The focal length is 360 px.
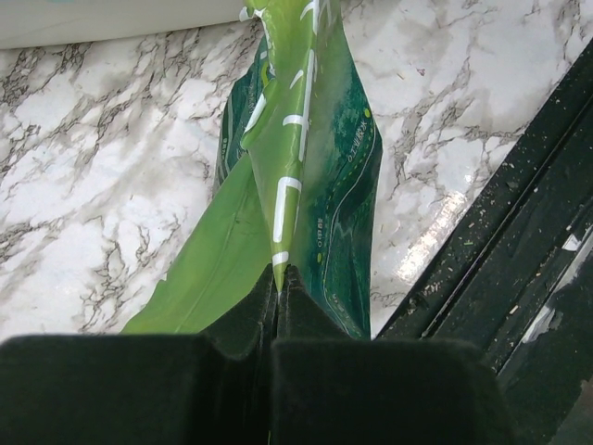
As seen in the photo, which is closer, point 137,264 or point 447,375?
point 447,375

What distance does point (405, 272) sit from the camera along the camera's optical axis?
31.0 centimetres

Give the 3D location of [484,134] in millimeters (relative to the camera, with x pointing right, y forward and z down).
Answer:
(169, 328, -84)

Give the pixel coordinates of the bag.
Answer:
[306, 158]

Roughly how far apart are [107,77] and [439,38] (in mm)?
314

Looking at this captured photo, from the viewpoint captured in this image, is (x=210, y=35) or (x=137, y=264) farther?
(x=210, y=35)

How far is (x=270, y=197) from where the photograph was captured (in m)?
0.129

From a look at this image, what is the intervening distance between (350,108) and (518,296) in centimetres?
23.6

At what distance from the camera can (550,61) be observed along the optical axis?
13.33 inches

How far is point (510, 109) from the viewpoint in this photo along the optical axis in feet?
1.088

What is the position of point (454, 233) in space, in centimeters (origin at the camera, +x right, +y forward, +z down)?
(13.8, 32.1, 0.6)

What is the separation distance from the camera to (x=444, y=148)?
32.6cm

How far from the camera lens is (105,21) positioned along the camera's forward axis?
0.297 meters

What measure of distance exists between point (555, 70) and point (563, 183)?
0.354 ft

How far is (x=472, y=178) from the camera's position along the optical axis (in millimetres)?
323

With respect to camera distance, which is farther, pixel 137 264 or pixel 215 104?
pixel 215 104

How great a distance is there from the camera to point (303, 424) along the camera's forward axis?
29 millimetres

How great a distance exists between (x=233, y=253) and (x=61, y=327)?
223 millimetres
